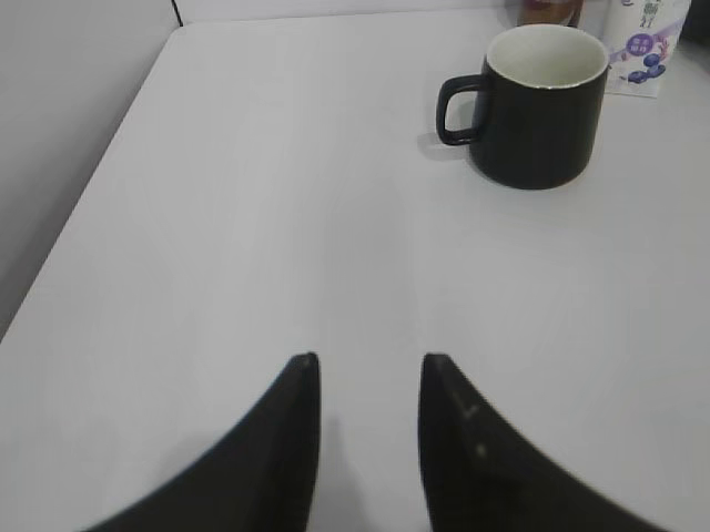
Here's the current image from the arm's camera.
[INFO] wrist-cam end effector alignment to the handle at (467, 83): 7.4cm to the right, 4.3cm up
[INFO] the handle at (467, 83) distance from lens: 37.8cm
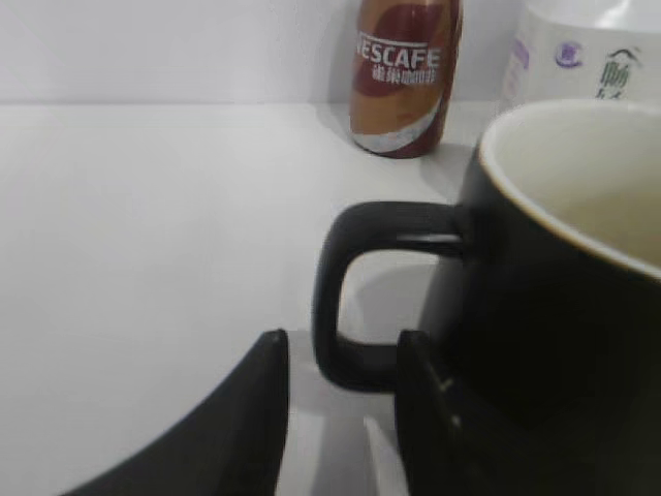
[INFO] wrist-cam end effector alignment to the bottle at (405, 61): 3.4cm to the right, 6.0cm up
[INFO] the bottle at (405, 61) distance from lens: 25.8cm
